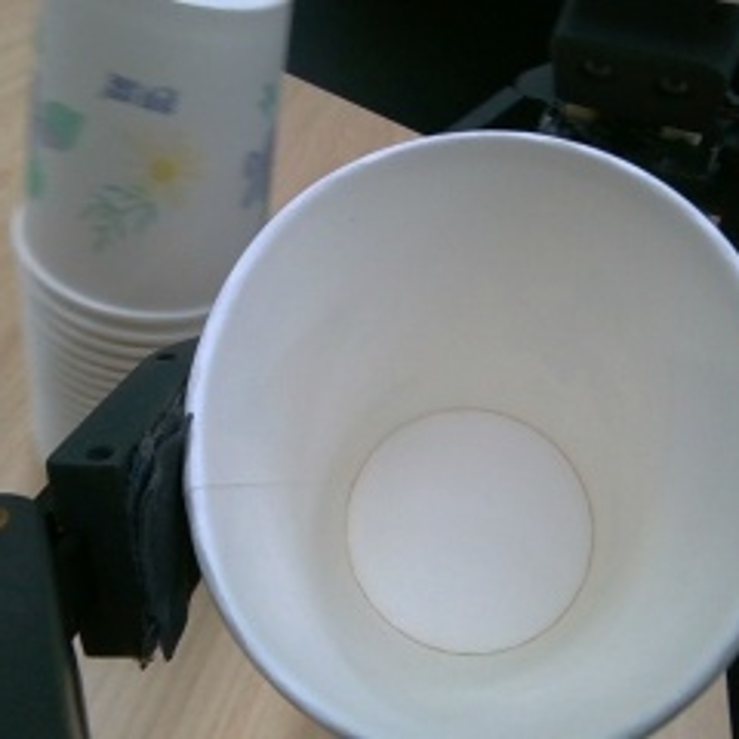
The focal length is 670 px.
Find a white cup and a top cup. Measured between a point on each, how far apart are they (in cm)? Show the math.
White cup: at (512, 518), depth ≈ 11.3 cm
Top cup: at (152, 115), depth ≈ 14.8 cm
Gap across the image ≈ 11.0 cm
Depth gap = 14.8 - 11.3 = 3.5 cm
Straight-line distance = √(gap across the image² + depth gap²) = √(11.0² + 3.5²) = 11.5 cm
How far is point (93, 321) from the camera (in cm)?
18.3
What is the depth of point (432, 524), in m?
0.114
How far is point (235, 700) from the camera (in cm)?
21.9
